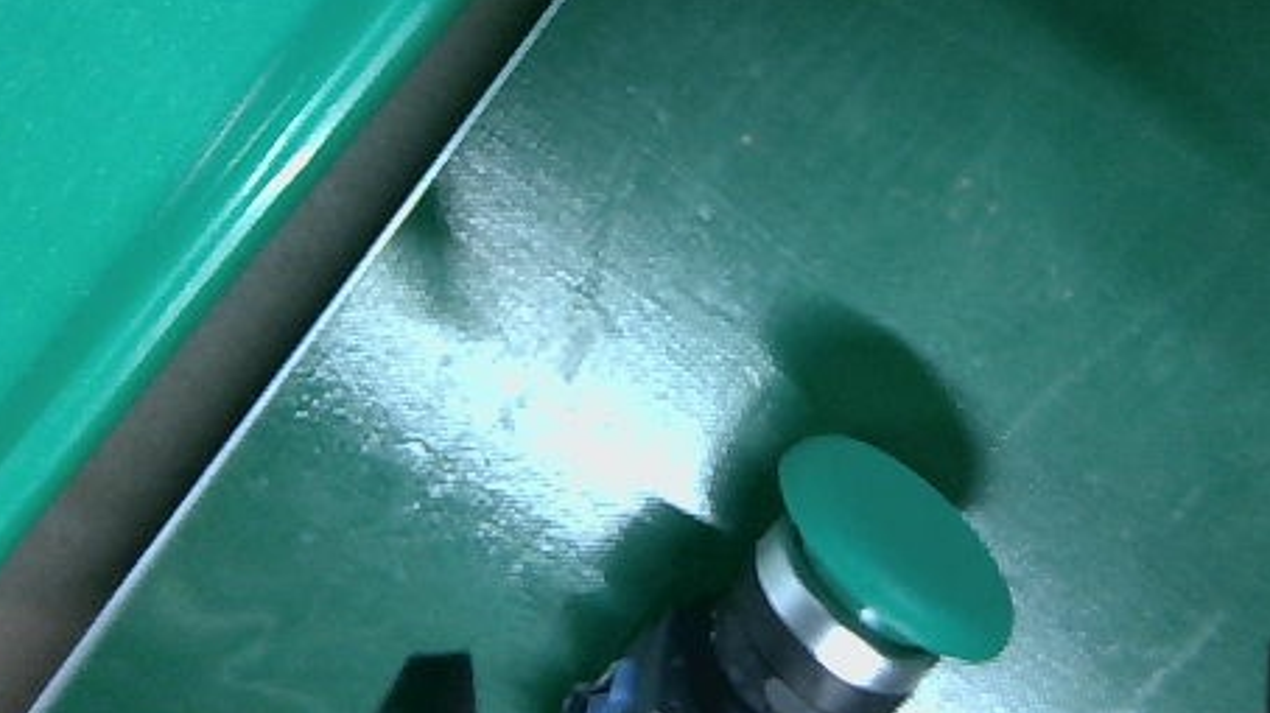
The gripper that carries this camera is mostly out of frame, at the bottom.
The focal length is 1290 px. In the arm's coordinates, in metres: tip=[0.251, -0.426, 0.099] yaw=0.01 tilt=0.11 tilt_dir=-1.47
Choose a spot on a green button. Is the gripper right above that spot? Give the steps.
Green button: pixel (832, 636)
Going straight down, the gripper lands at: (858, 640)
Offset right in the picture ≈ -0.004 m
Offset up in the picture ≈ 0.000 m
Picture right, in the arm's axes = (cos(yaw), sin(yaw)) = (cos(0.01), sin(0.01)) = (1.000, 0.010)
Picture up, in the arm's axes = (-sin(yaw), cos(yaw)) = (-0.010, 1.000)
Move = offset right · picture right + offset up · picture up = -0.004 · (1.000, 0.010) + 0.000 · (-0.010, 1.000) = (-0.004, 0.000) m
New position = tip + move = (0.251, -0.426) + (-0.004, 0.000) = (0.247, -0.426) m
Distance to move = √((-0.004)² + 0.000²) = 0.004 m
Lined up (within 0.02 m)? 0.004 < 0.02, so yes
